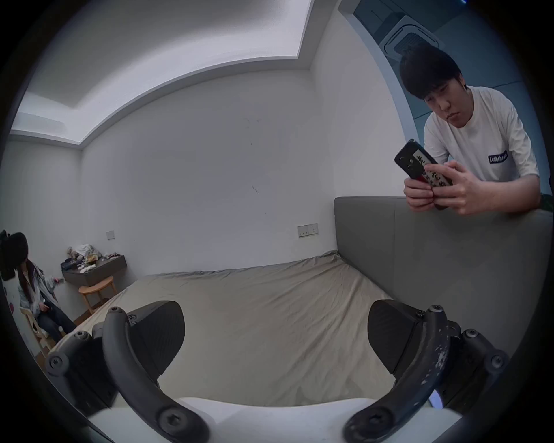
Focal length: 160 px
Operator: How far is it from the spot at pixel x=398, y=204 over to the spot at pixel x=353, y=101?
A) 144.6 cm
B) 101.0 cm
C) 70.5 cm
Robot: C
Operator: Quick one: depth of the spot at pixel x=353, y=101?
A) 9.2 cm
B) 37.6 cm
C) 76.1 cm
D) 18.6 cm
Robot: C
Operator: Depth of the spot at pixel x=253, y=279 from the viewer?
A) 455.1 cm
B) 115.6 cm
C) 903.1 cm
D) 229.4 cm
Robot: B
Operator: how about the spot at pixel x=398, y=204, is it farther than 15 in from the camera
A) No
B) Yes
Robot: B
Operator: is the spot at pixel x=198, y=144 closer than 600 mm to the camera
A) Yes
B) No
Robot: B
